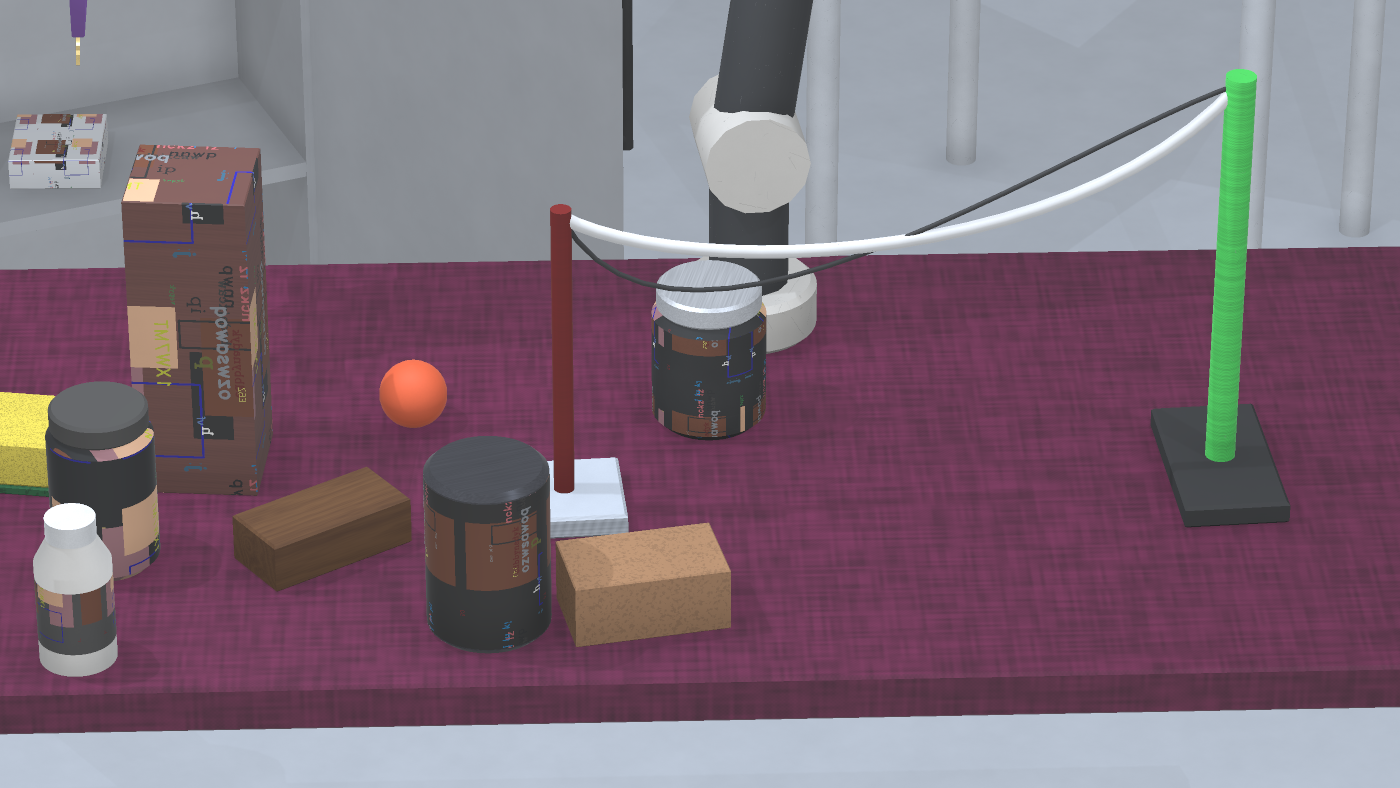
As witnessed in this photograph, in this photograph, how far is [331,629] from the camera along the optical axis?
3298mm

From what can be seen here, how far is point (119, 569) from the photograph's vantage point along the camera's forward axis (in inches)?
131.26

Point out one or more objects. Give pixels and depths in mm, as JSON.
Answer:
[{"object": "block", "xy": [322, 528], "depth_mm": 3335}, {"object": "can", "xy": [487, 544], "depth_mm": 3233}]

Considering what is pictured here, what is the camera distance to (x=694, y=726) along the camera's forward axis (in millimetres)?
4375

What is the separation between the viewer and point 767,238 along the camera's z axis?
355.7 cm

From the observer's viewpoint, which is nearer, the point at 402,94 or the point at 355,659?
the point at 355,659

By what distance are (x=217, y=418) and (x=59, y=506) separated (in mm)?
191

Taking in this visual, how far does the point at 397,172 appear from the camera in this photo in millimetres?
4617

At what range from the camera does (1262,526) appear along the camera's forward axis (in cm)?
340.0

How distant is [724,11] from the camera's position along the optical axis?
5464mm

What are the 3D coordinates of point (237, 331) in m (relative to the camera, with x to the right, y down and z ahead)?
(-0.280, -0.038, 3.370)

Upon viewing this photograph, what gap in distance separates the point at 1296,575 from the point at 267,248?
5.563 ft

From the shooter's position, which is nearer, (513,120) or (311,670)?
(311,670)

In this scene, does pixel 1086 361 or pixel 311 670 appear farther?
pixel 1086 361

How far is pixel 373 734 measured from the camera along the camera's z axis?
14.320 feet

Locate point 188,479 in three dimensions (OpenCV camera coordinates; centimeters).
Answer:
(-31.5, 5.3, 342.5)

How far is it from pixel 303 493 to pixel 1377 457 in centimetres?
67.1

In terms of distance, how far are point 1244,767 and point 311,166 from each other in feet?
3.184
